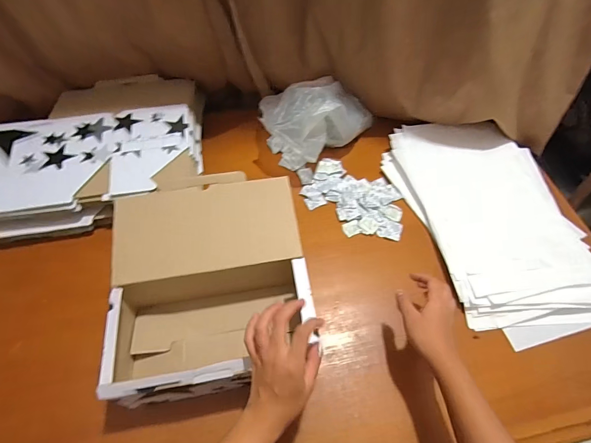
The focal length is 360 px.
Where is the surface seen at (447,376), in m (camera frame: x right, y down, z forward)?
(0.179, 0.183, 0.419)

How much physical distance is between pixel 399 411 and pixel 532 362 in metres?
0.238

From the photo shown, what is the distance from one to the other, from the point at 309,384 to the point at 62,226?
0.535 meters

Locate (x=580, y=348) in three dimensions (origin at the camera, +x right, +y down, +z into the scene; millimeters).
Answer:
(459, 204, 573)

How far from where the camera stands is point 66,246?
66.0 cm

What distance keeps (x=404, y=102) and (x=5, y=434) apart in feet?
2.888

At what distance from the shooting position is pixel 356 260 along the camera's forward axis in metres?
0.652

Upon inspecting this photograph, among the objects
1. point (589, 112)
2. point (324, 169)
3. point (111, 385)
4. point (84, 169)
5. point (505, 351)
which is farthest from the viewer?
point (589, 112)

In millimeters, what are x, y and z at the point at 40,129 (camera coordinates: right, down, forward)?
(-496, -178, 693)

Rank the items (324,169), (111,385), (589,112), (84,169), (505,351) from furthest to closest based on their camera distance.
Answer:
1. (589,112)
2. (324,169)
3. (84,169)
4. (505,351)
5. (111,385)

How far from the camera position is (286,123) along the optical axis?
2.214 feet

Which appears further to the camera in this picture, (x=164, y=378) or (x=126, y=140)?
(x=126, y=140)

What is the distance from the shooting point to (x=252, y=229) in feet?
1.911

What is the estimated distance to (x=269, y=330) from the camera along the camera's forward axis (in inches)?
16.17

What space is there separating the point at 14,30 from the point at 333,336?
2.615ft

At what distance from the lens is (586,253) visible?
61.9 centimetres

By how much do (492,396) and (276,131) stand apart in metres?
0.569

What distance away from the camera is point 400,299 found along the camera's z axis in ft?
1.661

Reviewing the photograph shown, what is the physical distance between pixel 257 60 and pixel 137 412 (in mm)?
674

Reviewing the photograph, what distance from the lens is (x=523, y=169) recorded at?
28.50 inches

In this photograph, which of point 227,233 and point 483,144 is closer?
point 227,233

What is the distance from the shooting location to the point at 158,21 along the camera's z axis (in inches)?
26.26

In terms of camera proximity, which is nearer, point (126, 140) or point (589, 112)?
point (126, 140)
